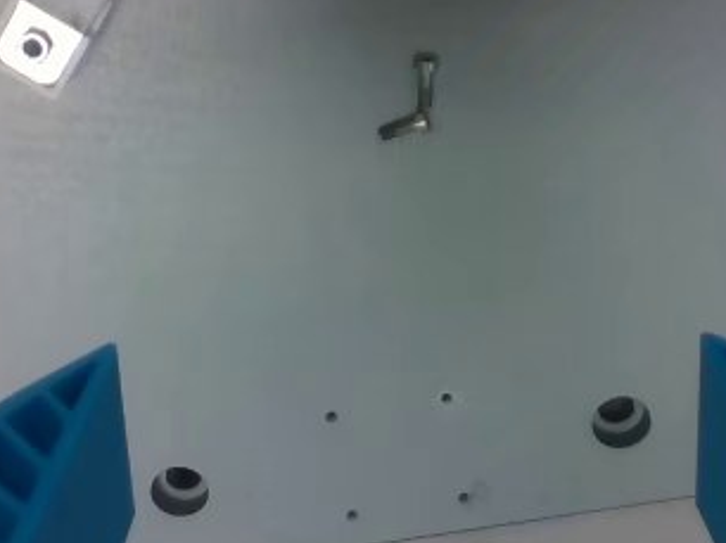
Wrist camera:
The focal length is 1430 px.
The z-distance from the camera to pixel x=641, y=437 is thirty-five centimetres.
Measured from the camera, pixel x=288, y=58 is thirty-one centimetres away.
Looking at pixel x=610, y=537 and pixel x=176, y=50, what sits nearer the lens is pixel x=176, y=50.
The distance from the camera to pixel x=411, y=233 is thirty-three centimetres.
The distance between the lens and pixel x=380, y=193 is thirty-two centimetres.
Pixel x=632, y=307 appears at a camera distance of thirty-three centimetres.
